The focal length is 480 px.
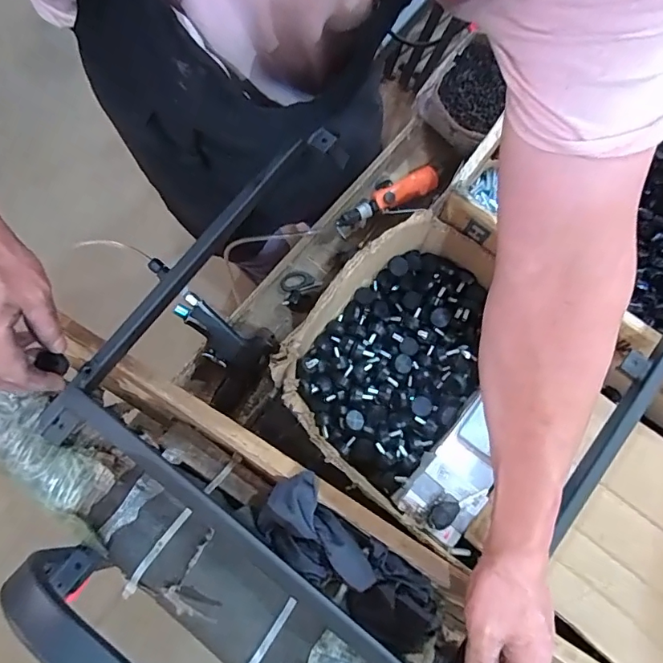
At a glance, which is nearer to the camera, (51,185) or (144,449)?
(144,449)

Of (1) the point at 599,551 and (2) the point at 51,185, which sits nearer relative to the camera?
(1) the point at 599,551

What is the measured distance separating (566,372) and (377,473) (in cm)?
34.3

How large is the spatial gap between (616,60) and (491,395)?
0.253 meters

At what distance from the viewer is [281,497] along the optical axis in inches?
19.94

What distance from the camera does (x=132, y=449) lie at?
1.665ft

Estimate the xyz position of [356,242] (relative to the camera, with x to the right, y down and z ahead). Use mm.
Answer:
(43, -152, 807)

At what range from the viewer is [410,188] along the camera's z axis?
79.1cm

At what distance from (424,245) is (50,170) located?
1332 millimetres

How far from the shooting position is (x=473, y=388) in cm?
68.1

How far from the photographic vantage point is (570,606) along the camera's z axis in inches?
21.16

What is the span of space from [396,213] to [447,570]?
539 millimetres

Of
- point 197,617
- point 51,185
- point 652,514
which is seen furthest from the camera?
point 51,185

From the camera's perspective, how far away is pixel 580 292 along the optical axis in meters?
0.339

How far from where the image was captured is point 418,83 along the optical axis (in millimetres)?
786

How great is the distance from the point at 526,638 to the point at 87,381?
1.549 ft

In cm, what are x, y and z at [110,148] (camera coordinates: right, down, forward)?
(-75.4, -62.3, 162.4)

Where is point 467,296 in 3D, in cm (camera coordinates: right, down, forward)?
(19.7, -5.1, 69.0)

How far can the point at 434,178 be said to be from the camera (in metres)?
0.796

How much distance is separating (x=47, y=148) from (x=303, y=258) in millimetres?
1159

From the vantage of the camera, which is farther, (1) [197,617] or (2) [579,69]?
(1) [197,617]

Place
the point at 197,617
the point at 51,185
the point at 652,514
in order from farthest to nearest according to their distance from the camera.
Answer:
the point at 51,185
the point at 652,514
the point at 197,617

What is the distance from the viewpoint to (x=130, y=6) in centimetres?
30.7
